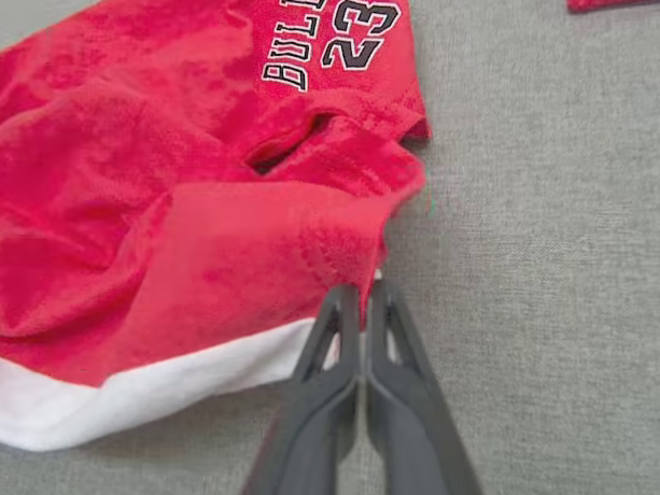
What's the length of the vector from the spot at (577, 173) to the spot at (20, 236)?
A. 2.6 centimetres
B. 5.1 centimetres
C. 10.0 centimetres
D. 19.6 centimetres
D.
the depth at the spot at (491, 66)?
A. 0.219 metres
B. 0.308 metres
A.
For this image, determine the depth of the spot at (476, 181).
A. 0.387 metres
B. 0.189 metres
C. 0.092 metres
B.
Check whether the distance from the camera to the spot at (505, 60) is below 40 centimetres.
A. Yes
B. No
A.
